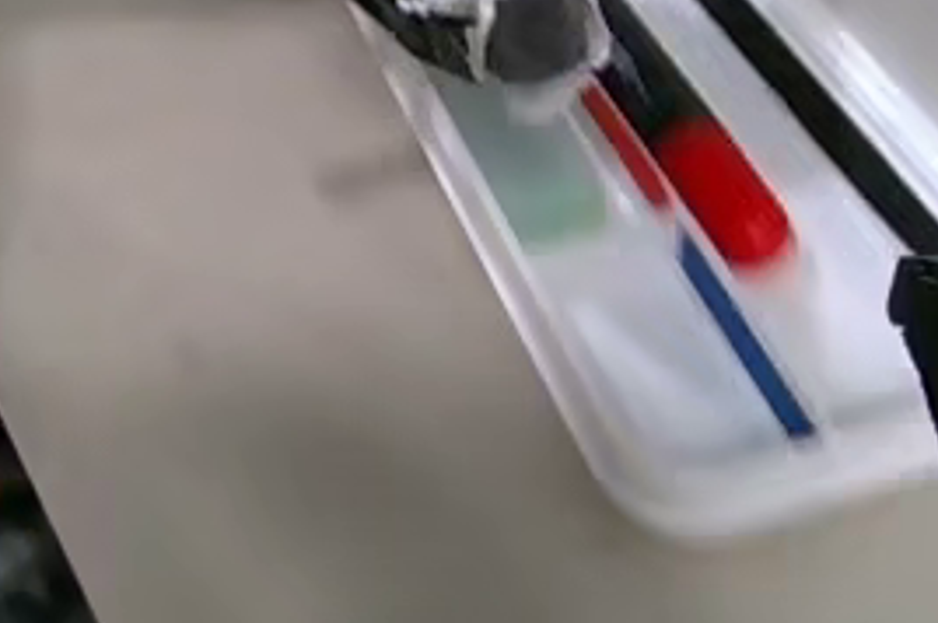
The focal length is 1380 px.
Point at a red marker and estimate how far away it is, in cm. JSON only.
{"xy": [708, 183], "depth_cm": 28.4}
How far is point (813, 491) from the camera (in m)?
0.24
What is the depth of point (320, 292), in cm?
28.4
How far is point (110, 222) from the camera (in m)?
0.30
